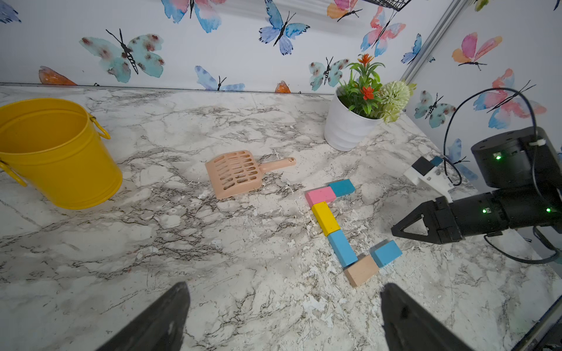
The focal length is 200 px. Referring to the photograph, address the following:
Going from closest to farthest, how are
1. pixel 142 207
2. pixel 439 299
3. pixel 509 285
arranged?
1. pixel 142 207
2. pixel 439 299
3. pixel 509 285

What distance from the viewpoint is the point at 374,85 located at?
0.419 m

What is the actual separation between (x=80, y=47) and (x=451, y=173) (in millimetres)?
1012

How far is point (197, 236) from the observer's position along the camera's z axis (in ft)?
1.039

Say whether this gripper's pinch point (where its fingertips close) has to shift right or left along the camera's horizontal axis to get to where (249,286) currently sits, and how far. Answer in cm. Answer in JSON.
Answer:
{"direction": "left", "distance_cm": 5.1}

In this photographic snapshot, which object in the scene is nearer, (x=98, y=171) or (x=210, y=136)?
(x=98, y=171)

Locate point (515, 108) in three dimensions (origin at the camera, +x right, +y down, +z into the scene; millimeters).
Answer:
(686, -195, 582)

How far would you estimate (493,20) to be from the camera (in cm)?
58.4

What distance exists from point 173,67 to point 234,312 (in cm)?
53.9

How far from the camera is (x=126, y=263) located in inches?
10.77

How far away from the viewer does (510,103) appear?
0.587 meters

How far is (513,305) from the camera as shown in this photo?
39.0 cm

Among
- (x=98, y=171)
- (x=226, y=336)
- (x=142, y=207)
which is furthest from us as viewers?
(x=142, y=207)

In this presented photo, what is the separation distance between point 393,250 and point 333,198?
14.3cm

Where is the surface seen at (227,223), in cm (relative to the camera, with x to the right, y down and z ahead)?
(-9.7, 7.2, 33.9)

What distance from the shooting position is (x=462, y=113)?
2.260 feet

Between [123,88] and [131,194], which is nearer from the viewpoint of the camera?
[131,194]

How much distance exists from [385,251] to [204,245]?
1.056 ft

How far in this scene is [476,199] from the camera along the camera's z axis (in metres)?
0.299

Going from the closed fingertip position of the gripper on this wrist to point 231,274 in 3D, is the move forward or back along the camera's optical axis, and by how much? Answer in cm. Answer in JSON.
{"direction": "forward", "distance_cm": 20.3}

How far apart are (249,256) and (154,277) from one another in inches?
5.25

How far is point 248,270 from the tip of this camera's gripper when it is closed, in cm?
23.4

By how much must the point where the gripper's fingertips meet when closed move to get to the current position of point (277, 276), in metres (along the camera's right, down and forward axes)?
(-0.009, 0.095, 0.217)

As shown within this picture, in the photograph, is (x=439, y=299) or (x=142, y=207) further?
(x=439, y=299)

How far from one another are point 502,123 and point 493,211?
54.5 cm

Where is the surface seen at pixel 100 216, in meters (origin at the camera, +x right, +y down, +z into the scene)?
(-0.279, 0.053, 0.298)

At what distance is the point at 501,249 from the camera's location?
47.0 cm
